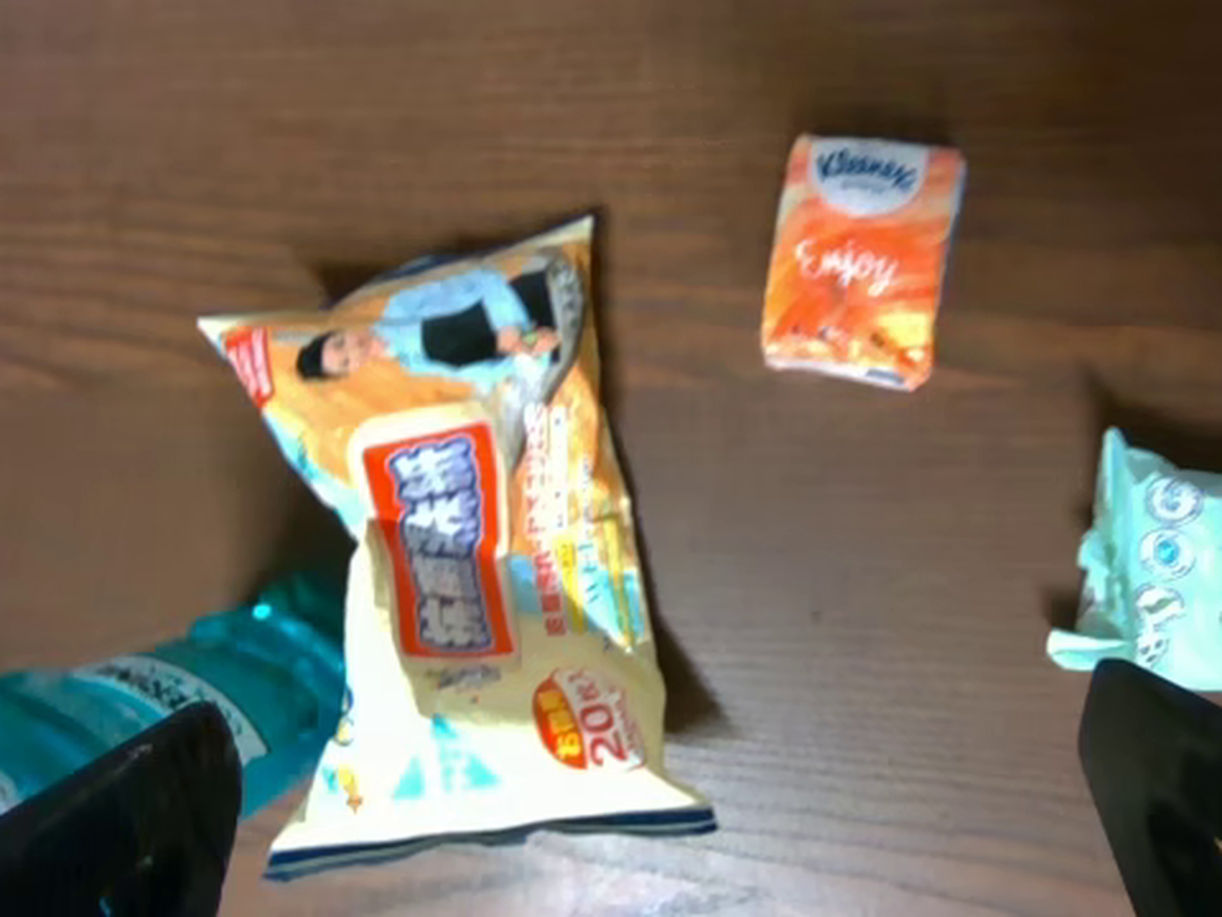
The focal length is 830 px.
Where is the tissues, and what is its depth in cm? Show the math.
Location: (861, 225)
Endpoints: (840, 377), (880, 141)
Size in the image = sqrt((880 - 840)**2 + (377 - 141)**2) = 239 px
Physical size ~ 7.4 cm
Distance from the camera = focal length * physical size / size in the image = 830 * 7.4 / 239 = 25.7 cm
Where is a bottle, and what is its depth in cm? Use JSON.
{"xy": [85, 727], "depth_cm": 19.8}
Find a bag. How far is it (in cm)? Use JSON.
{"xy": [467, 538], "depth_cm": 26.3}
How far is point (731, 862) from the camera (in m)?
0.29
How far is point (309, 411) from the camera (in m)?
0.24
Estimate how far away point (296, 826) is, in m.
0.24
